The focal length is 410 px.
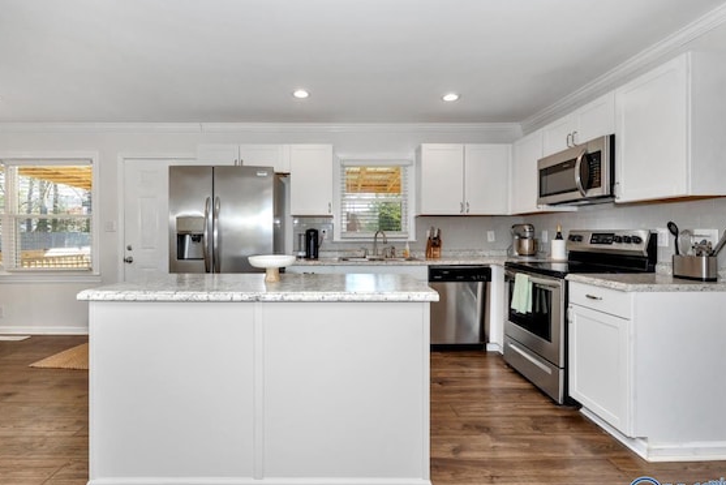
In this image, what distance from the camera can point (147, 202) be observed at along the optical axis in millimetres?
4447

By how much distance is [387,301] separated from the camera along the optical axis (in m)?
1.76

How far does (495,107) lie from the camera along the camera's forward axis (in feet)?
13.0

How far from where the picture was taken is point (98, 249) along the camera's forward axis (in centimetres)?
439

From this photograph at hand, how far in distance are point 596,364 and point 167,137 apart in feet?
14.5

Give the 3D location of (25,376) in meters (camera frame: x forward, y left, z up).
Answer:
(3.13, 2.68, -1.06)

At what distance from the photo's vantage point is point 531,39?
8.57 ft

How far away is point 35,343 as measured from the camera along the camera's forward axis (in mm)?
4040

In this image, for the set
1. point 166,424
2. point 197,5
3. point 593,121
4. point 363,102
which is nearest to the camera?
point 166,424

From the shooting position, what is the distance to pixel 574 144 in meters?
3.20

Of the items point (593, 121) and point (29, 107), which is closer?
point (593, 121)

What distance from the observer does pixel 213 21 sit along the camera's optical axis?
230 centimetres

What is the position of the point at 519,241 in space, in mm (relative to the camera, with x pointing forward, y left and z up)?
(4338, -1617, 5)

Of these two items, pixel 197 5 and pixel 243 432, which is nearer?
pixel 243 432

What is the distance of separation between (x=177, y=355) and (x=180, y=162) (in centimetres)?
328

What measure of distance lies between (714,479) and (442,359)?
2021mm

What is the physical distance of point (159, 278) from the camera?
2157 mm

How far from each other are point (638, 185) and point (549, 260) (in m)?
1.49

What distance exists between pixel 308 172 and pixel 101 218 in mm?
2379

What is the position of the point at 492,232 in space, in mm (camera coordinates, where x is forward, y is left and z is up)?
(4631, -1427, 107)

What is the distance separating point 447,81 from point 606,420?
99.7 inches

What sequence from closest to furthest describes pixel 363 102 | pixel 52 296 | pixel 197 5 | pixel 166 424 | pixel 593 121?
pixel 166 424, pixel 197 5, pixel 593 121, pixel 363 102, pixel 52 296

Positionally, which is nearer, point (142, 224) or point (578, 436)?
point (578, 436)
